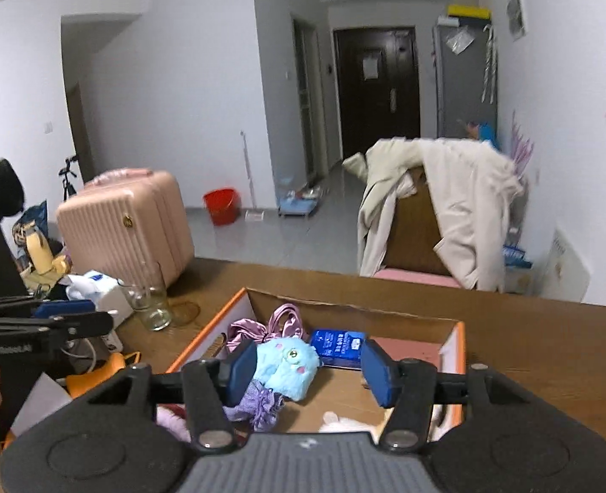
The camera is separated from pixel (471, 93) by 2.24 m.
Of the pair the white plush at pixel (345, 424) and the box at pixel (458, 343), the one farther out is the box.
The wooden table at pixel (542, 347) lies at roughly 0.37 m from the camera.
Comparing the blue tissue pack at pixel (337, 346) and pixel (374, 126), the more distant object is pixel (374, 126).
In this image, the depth of pixel (213, 210) is roughly 2.87 m.
The camera is separated from pixel (463, 240) by 0.91 m.
Between pixel (135, 126) and pixel (343, 130), the nearer to the camera turns out to be pixel (135, 126).
